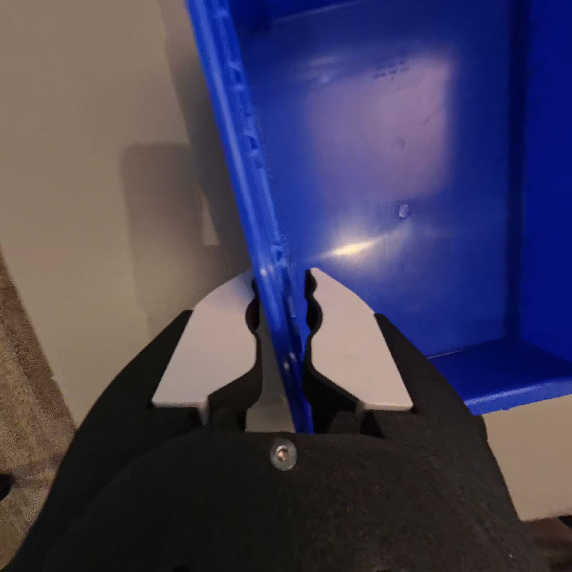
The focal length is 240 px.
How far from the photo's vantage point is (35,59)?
0.148 m

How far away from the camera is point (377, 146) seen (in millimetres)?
169

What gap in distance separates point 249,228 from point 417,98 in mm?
165

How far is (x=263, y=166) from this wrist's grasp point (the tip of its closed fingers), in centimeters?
5.9

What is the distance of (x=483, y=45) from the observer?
0.156 metres

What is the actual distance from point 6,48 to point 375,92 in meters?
0.230

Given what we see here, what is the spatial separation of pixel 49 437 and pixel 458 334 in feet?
5.248

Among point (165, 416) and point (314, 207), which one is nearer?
point (165, 416)

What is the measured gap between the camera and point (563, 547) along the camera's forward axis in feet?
1.041

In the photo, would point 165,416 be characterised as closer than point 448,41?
Yes

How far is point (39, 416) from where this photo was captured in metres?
1.034

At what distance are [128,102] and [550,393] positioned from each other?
34.8 centimetres

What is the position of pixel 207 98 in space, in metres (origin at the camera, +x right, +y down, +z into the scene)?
(-0.051, -0.123, 0.157)

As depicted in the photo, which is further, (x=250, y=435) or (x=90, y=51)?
(x=90, y=51)

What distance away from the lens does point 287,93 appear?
0.518 ft

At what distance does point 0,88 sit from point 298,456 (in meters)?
0.261

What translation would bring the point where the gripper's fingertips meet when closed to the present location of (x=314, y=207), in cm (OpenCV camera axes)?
(2.2, -5.0, 3.3)

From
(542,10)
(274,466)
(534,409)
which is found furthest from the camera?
(534,409)

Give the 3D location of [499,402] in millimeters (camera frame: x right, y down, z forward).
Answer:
(150, 82, 169)

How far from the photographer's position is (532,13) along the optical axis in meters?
0.151

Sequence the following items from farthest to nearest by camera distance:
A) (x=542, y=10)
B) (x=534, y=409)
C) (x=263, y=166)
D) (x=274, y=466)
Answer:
1. (x=534, y=409)
2. (x=542, y=10)
3. (x=263, y=166)
4. (x=274, y=466)

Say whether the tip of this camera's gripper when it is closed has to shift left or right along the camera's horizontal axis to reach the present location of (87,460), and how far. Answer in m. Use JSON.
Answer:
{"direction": "left", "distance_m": 0.042}

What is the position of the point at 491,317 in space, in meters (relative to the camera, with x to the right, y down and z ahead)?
(0.175, 0.027, 0.205)

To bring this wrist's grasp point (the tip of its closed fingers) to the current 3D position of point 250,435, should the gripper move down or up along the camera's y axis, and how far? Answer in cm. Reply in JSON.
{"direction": "down", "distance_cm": 4.1}

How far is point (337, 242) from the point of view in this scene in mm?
184

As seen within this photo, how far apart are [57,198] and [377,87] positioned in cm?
23.1

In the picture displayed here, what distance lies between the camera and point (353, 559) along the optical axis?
37 mm
